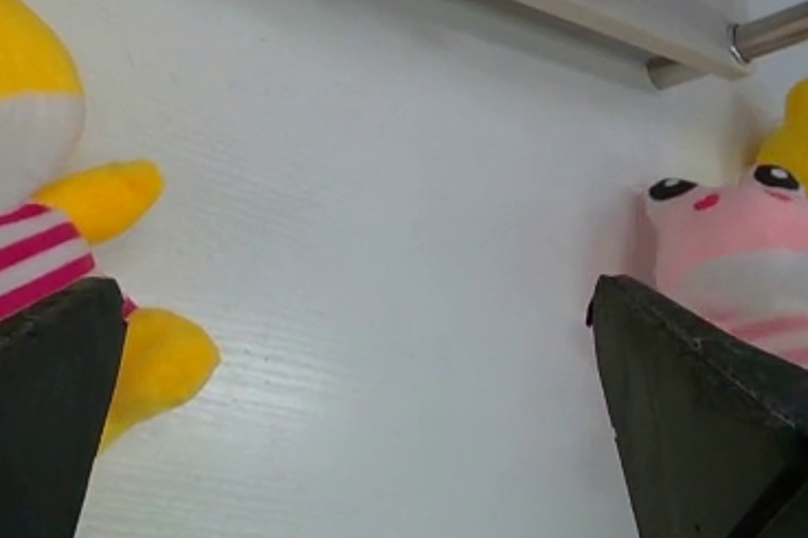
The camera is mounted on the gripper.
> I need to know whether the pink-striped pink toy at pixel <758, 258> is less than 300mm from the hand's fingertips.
nope
